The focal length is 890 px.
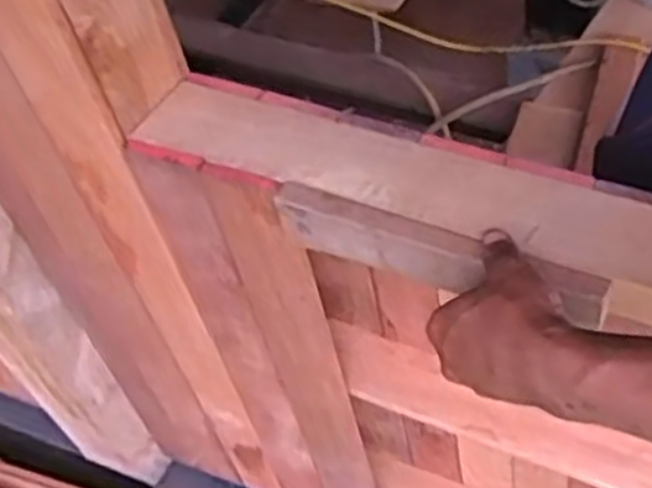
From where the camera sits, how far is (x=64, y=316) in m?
0.999

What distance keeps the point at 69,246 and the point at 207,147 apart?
244mm

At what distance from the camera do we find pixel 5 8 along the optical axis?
2.029 feet

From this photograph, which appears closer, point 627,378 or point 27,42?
point 627,378

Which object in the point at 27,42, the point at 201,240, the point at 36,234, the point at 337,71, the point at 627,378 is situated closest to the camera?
the point at 627,378

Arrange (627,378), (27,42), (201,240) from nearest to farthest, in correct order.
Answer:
1. (627,378)
2. (27,42)
3. (201,240)

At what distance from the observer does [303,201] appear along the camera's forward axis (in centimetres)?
62.0

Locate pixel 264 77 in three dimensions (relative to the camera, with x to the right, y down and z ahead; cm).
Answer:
(-10.9, -31.9, 173.8)

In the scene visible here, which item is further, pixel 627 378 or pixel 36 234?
pixel 36 234

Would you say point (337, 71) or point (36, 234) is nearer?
point (36, 234)

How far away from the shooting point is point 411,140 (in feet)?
2.134

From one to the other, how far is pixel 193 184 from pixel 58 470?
820mm

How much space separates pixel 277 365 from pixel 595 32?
1.039 metres

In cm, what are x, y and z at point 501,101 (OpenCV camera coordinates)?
(31.2, -25.2, 154.6)

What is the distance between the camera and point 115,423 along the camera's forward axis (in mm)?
1146

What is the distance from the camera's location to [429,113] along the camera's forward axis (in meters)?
1.608

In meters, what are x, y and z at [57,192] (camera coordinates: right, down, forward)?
(-0.212, -0.044, 0.784)

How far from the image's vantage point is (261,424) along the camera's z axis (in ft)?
3.267

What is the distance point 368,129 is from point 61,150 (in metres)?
0.233

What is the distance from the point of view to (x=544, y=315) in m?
0.463

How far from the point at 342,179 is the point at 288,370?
275 millimetres

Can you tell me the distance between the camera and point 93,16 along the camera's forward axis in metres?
0.627

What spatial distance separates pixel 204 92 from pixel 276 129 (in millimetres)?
72
